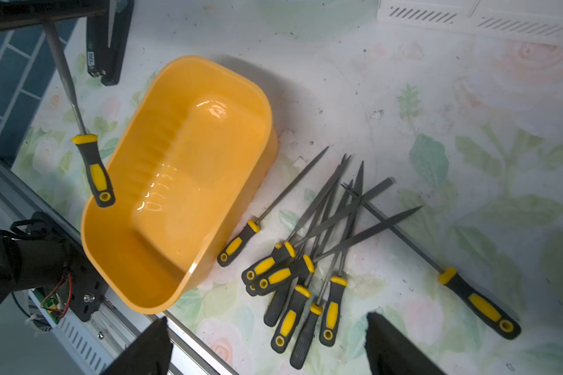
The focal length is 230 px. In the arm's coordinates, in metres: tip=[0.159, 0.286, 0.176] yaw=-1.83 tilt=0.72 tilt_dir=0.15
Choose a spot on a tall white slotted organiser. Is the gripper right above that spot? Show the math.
Tall white slotted organiser: pixel (526, 8)
Where the gripper would land: (310, 274)
Error right in the image ~ 0.196 m
Error up in the image ~ 0.220 m
Image right, in the arm's axes = (cos(yaw), sin(yaw)) = (cos(-1.83), sin(-1.83)) = (-0.256, -0.967)
Image up, in the arm's axes = (-sin(yaw), cos(yaw)) = (0.967, -0.256)
Move = error right * image right + error up * image up = 0.196 * (-0.256, -0.967) + 0.220 * (0.967, -0.256) = (0.163, -0.246) m
New position = tip + move = (0.159, 0.286) + (0.163, -0.246) = (0.322, 0.040) m
Length of the move = sqrt(0.163**2 + (-0.246)**2) = 0.295 m
Lined up (within 0.02 m)? 0.295 >= 0.02, so no
